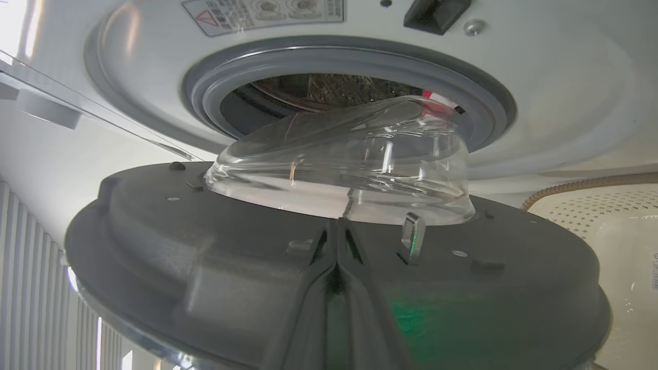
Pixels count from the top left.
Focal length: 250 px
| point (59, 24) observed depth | 4.9 in |
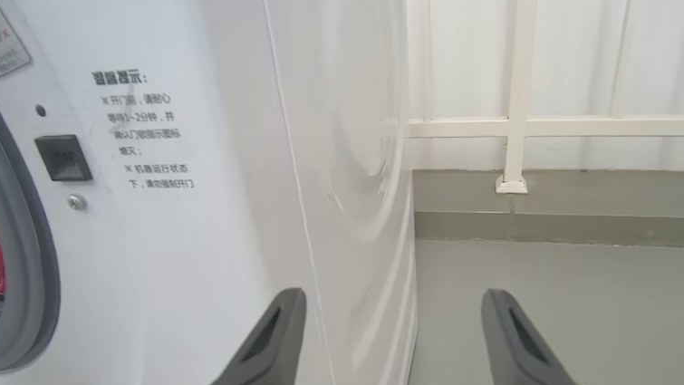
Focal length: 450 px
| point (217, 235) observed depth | 7.6 in |
